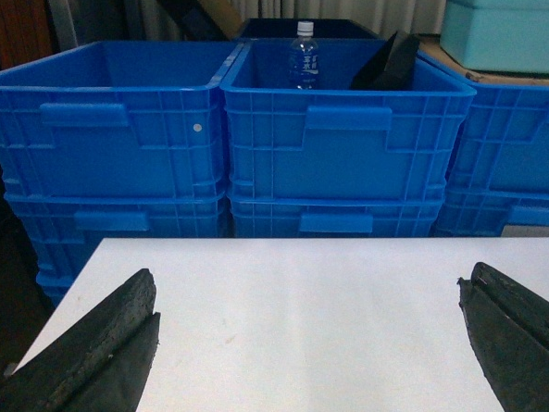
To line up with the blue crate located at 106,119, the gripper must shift left.
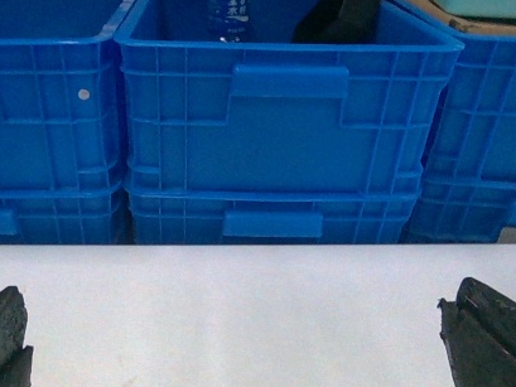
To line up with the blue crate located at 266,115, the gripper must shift right.
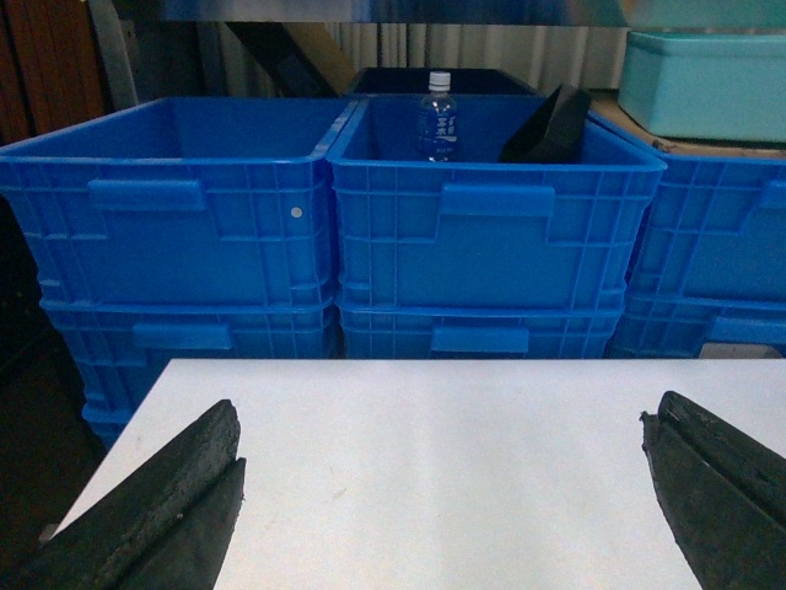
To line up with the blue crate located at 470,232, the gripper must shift right.
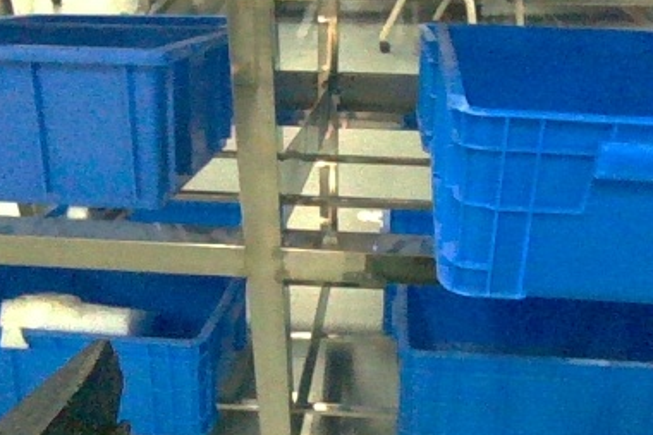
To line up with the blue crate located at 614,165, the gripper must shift right.
